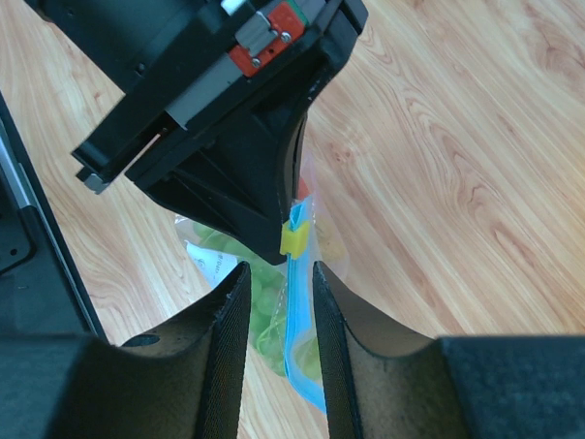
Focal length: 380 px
Q1. Along the viewing direction, how far away is the spot at column 90, row 88?
Options: 783 mm | 397 mm
A1. 397 mm

Q2. Let me know how far beyond the spot at column 107, row 127 the spot at column 408, row 167 sits along the viewing direction.
Options: 261 mm | 427 mm
A2. 261 mm

Q3. I want to know how far the spot at column 416, row 222 is from the spot at column 107, row 127.
Options: 93 mm | 167 mm | 51 mm | 301 mm
A3. 301 mm

Q4. Estimate the distance from the camera to the spot at column 24, row 183.
Options: 362 mm | 234 mm
A4. 362 mm

Q5. Tell me the distance from the viewpoint to the spot at column 92, row 291.
Options: 332 mm | 181 mm
A5. 332 mm

